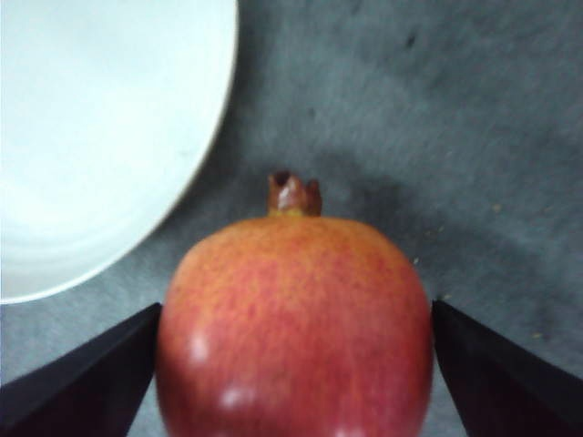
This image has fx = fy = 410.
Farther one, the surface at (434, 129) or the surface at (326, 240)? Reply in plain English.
Probably the surface at (434, 129).

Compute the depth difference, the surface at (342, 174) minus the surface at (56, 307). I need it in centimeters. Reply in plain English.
Depth difference is -2.6 cm.

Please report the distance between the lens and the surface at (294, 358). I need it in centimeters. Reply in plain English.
Roughly 7.9 cm from the viewpoint.

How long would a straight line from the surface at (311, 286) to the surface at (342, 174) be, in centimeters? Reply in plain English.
Close to 7.2 cm.

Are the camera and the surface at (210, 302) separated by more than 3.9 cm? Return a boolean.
true

